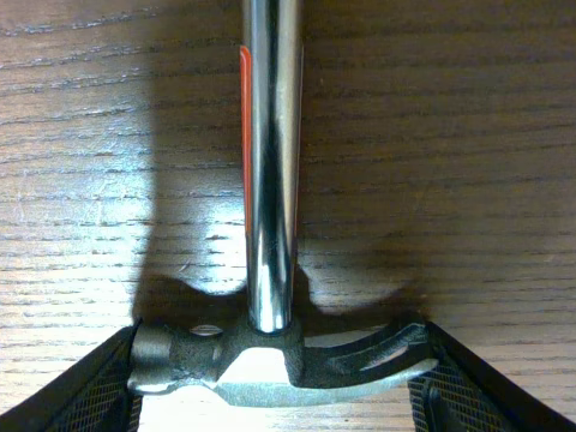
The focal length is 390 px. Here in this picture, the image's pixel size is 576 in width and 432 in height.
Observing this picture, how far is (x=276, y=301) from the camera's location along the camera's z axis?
3.14 inches

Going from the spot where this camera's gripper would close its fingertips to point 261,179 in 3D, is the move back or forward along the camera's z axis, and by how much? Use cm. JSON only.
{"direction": "back", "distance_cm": 2.4}

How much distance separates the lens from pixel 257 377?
0.080 metres

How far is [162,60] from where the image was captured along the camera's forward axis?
0.069 meters

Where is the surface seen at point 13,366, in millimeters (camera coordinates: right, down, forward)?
(-78, 43, 106)

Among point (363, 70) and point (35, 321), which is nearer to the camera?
point (363, 70)

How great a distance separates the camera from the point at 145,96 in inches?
2.82

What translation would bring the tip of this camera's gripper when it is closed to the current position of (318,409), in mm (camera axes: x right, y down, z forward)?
(13, 20, 15)

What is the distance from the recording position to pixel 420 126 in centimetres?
7.4

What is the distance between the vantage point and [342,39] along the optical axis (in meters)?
0.067

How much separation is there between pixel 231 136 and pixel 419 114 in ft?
0.116

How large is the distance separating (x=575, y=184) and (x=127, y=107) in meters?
0.089

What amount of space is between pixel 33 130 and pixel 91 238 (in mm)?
26

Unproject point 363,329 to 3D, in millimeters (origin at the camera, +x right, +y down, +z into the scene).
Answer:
(18, 28, 97)

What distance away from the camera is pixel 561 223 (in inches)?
3.25

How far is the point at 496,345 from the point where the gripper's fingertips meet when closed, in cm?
5.6

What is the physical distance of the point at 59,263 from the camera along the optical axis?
0.089 meters

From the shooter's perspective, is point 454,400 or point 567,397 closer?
point 454,400

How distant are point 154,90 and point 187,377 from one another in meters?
0.060

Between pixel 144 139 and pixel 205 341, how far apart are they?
45 millimetres

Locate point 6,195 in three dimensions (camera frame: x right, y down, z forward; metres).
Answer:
(-0.061, -0.005, 0.081)

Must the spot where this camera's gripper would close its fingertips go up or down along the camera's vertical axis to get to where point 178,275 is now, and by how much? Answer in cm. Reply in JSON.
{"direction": "up", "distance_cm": 2.1}

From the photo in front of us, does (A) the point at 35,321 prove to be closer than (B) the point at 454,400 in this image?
No

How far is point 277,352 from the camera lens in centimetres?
7.9

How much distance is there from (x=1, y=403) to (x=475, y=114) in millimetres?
149
